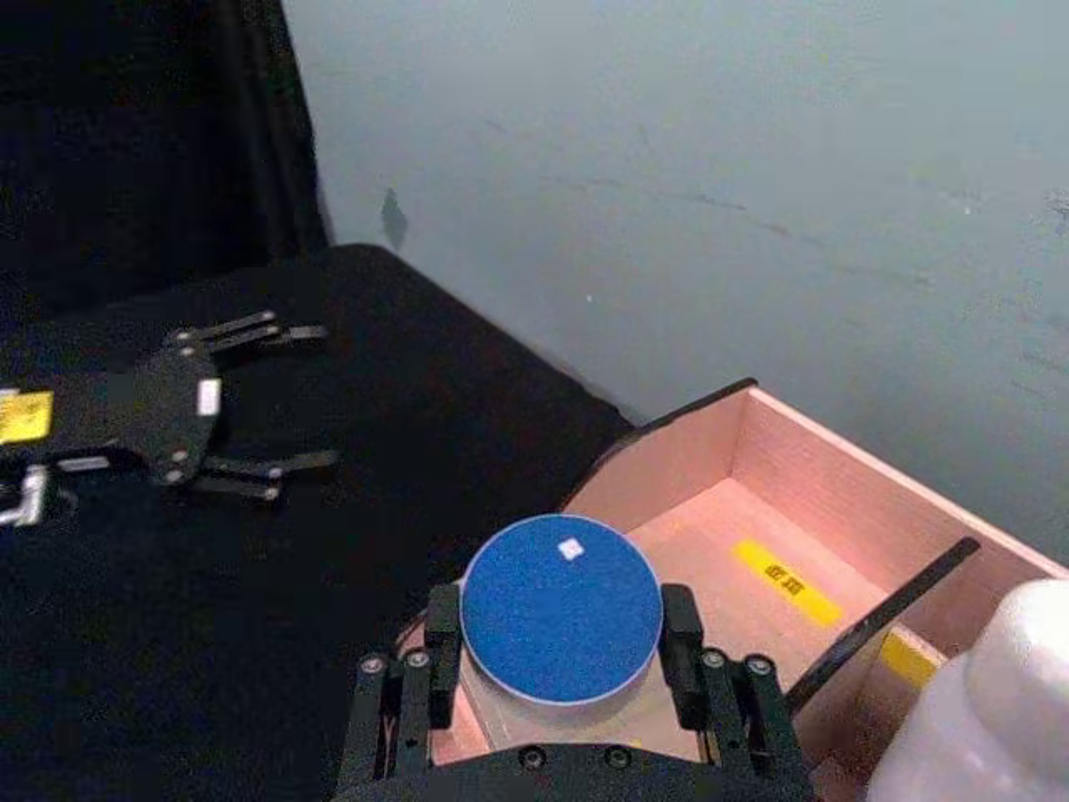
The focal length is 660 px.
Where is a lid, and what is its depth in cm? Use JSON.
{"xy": [560, 607], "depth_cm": 15.1}
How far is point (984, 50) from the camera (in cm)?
24.7
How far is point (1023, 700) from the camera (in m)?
0.133
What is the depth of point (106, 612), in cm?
37.7
